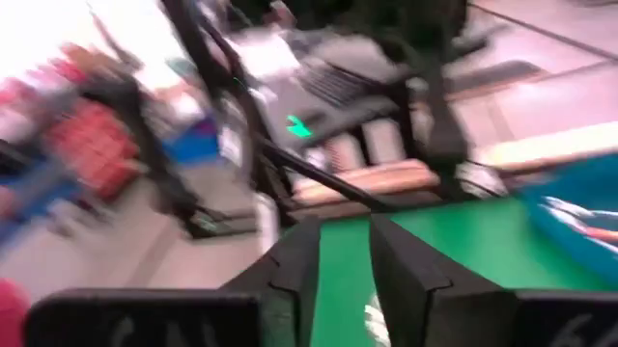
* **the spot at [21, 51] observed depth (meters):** 2.95
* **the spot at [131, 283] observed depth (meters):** 2.16
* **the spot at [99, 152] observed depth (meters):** 2.97
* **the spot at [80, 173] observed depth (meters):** 2.86
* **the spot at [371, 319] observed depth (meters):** 0.49
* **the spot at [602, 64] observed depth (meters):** 2.59
